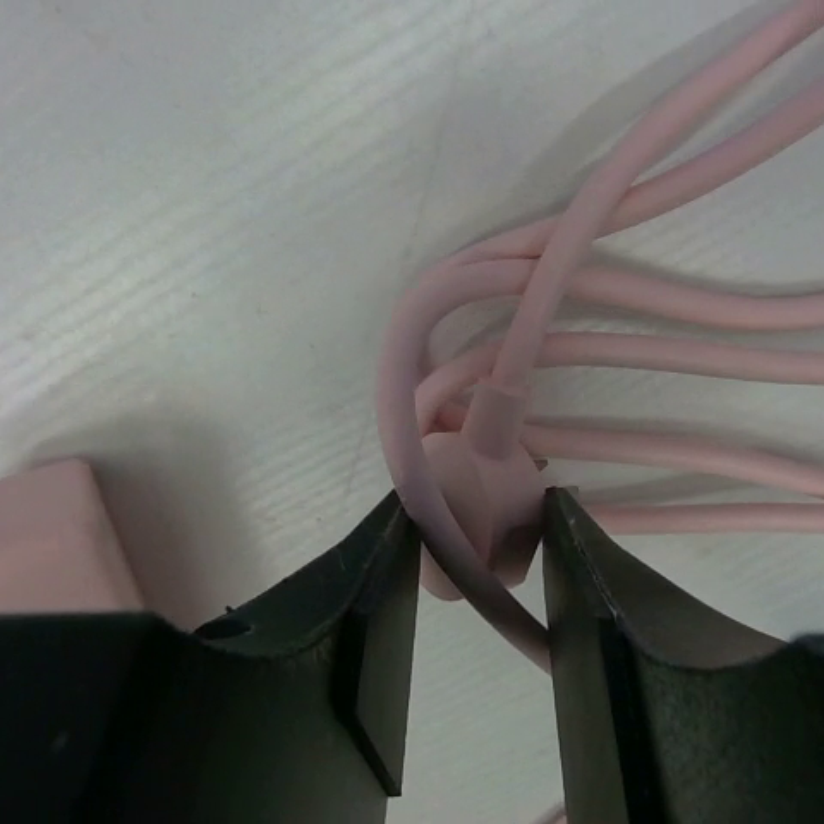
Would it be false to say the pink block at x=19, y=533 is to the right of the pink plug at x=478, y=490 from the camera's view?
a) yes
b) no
a)
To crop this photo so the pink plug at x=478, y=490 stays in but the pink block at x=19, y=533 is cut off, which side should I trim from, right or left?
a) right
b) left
b)
